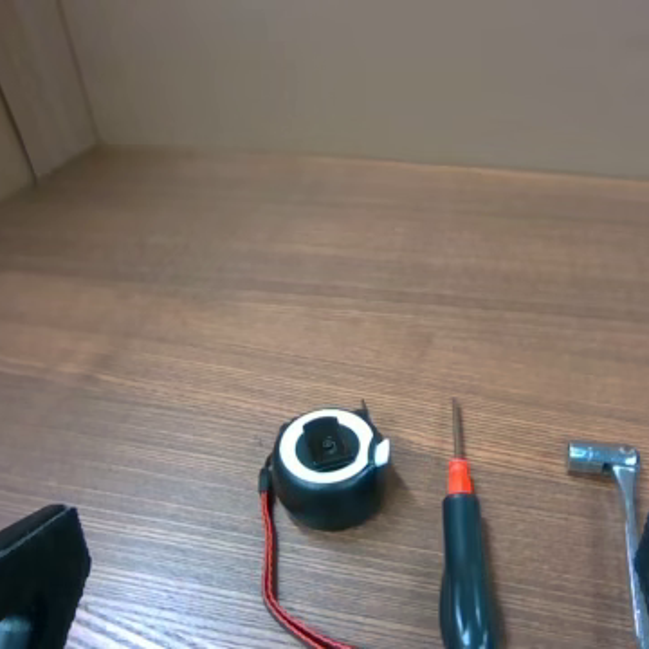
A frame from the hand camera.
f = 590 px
If columns are counted from the image's right edge, is the L-shaped wrench near (x=630, y=498)'s column number minus the tape measure near (x=327, y=467)'s negative or positive?
negative
Rotate the picture 270 degrees clockwise. Does the tape measure near (x=327, y=467) end up below or above the red-necked screwdriver near (x=460, y=543)?
below
Which way, left or right in the camera view, would the red-necked screwdriver near (x=460, y=543) need to slide to close the horizontal gap with the L-shaped wrench near (x=630, y=498)?
right
